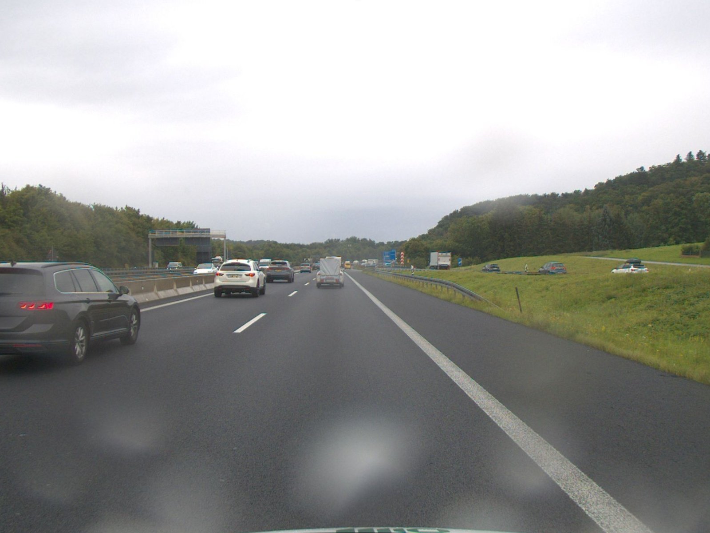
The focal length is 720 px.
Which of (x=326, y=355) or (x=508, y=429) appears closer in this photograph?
(x=508, y=429)

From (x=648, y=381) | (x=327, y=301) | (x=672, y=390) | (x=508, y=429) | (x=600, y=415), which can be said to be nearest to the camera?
(x=508, y=429)

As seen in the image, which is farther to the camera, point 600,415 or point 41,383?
point 41,383

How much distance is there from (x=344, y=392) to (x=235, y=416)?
1713 mm

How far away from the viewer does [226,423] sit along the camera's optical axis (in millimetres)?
6885

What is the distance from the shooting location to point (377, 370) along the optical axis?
10474mm

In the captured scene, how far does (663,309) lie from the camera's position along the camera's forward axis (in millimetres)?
20639

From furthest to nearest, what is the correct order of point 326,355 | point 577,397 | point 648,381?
point 326,355 → point 648,381 → point 577,397

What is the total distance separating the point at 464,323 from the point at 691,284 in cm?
857

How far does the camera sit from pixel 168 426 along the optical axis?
21.9 ft

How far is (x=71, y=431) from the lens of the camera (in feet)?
20.9

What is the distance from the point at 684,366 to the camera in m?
10.7

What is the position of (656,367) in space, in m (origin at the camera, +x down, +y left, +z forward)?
(1.47, -4.60, 10.95)

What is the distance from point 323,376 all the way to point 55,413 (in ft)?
12.0

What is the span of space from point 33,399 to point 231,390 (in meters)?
2.23

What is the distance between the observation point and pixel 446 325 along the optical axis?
18.3m

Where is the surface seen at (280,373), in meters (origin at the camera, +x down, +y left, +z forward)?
(1.43, 1.05, 10.05)

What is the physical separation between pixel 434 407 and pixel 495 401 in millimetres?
800

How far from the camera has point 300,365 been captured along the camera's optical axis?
35.2 feet

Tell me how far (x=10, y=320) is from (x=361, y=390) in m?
4.47

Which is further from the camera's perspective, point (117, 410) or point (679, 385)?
point (679, 385)

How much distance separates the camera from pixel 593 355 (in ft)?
40.5

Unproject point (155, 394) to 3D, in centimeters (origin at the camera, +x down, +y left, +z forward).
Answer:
(143, 232, 837)
